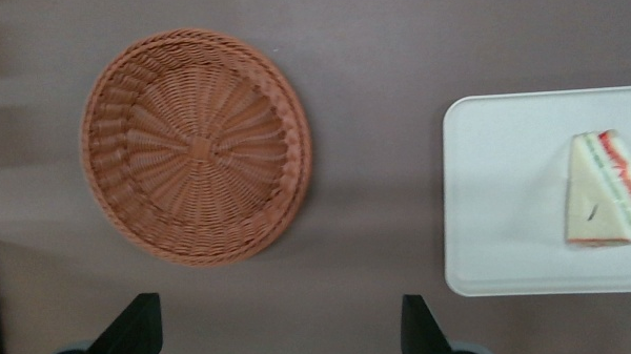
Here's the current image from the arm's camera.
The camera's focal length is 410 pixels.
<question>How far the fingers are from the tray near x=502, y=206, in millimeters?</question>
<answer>447 mm.</answer>
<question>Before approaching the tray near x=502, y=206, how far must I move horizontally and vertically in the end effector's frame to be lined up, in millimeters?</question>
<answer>Right: 258 mm, down: 58 mm.</answer>
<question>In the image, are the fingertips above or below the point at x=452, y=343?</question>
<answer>Above.</answer>
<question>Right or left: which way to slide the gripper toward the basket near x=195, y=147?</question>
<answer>Left.</answer>
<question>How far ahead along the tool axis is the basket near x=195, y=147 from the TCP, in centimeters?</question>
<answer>38.4 cm.</answer>
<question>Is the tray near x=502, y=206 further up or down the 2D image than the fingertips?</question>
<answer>Up.</answer>
